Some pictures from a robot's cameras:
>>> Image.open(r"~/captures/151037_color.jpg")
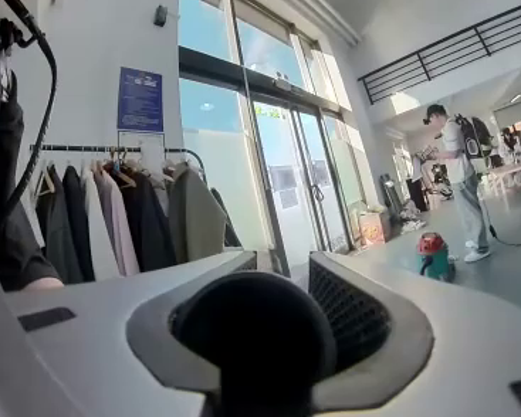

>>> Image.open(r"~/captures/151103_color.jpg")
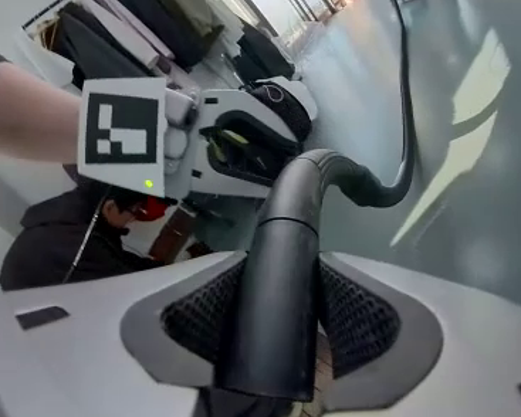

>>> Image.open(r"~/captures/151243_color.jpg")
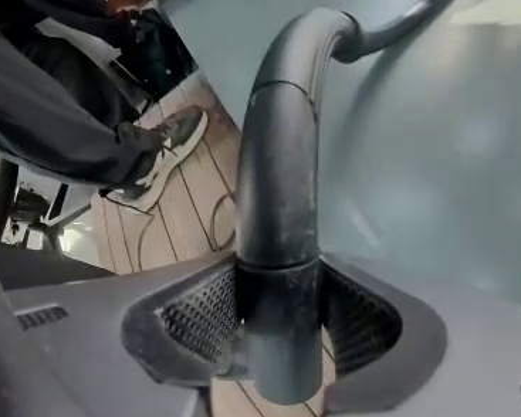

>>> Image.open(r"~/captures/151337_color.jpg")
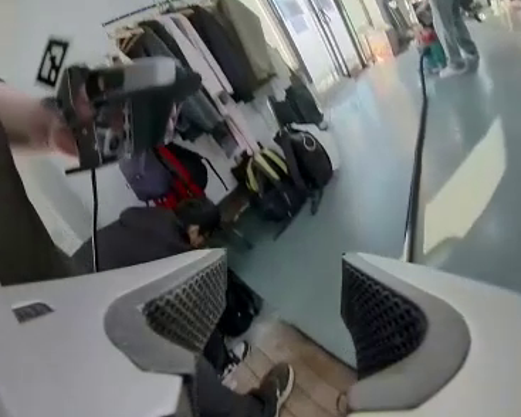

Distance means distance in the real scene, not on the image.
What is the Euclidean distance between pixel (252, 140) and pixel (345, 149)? 76 centimeters.
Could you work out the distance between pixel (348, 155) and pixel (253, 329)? 131 centimeters.
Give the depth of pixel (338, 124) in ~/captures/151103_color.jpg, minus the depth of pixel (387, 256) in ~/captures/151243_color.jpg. 80 centimeters.
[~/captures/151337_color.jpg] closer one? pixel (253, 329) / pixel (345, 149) Pixel (253, 329).
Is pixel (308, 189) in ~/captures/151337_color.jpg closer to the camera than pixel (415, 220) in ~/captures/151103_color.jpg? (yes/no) No.
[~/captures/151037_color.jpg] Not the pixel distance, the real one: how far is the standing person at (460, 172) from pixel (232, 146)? 237 centimeters.
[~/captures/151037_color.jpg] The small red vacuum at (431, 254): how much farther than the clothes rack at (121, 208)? 79 centimeters.
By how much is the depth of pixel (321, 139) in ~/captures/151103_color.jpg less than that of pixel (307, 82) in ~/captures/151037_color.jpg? 230 centimeters.
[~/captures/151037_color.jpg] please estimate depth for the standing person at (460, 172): 158 centimeters.
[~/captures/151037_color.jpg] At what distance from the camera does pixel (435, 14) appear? 268 centimeters.
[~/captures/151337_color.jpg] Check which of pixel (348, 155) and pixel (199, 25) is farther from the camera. Pixel (348, 155).
